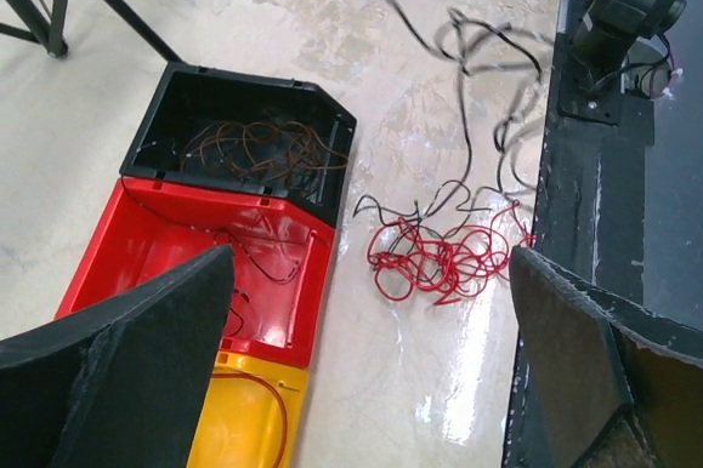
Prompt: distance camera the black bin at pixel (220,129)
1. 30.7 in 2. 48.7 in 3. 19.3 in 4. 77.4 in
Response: 3

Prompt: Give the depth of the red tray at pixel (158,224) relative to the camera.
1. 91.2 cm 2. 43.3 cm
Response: 2

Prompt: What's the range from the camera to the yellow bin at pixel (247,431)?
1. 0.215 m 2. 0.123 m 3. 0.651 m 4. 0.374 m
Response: 4

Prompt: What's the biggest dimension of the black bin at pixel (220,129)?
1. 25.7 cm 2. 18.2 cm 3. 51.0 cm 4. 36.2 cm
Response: 2

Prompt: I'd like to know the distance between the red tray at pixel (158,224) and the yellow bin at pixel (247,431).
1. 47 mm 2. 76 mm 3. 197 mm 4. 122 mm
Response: 3

